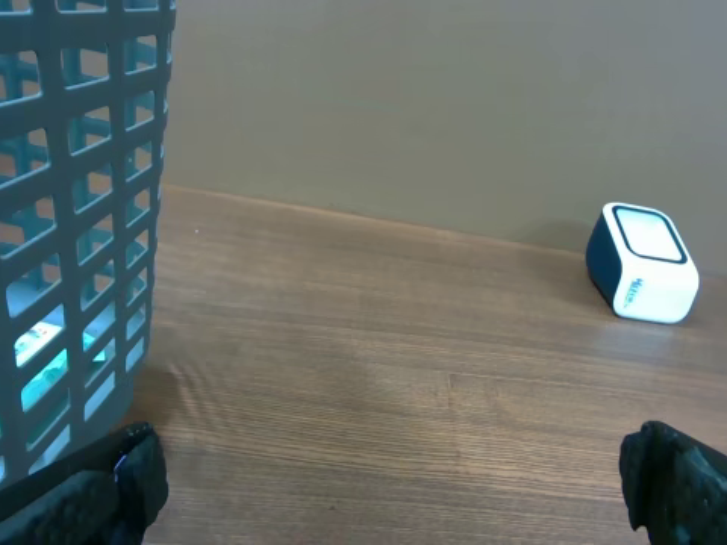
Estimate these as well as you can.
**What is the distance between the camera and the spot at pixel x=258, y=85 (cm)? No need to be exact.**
Close to 57 cm.

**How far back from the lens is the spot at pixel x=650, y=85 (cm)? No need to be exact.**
Estimated at 53 cm.

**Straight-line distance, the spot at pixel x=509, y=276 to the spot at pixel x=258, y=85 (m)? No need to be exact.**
It's about 0.36 m.

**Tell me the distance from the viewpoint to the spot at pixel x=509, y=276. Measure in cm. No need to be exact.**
The spot at pixel x=509, y=276 sits about 55 cm away.

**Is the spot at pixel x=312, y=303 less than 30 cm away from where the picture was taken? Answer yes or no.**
no

